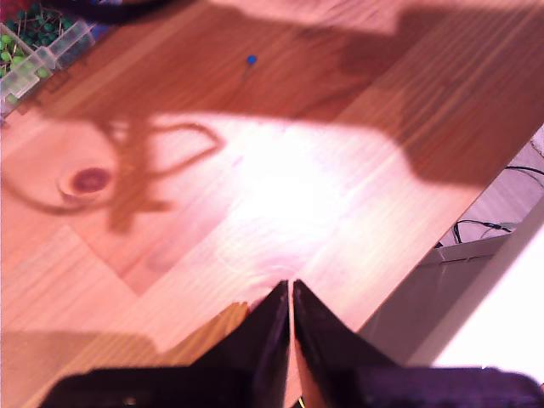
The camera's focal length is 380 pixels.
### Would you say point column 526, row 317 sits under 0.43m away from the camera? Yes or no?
yes

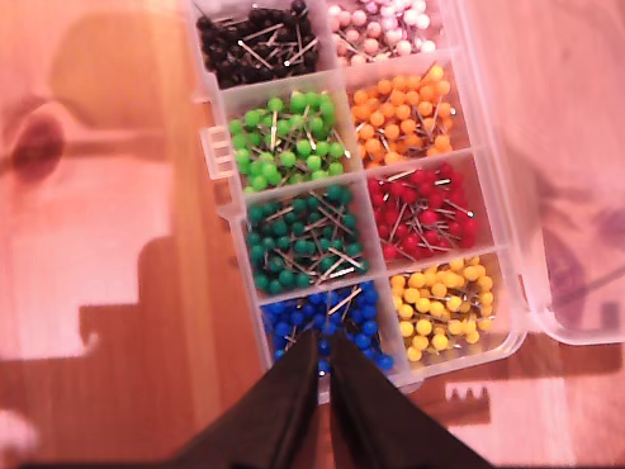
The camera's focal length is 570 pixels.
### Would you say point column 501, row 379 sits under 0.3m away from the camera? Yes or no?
yes

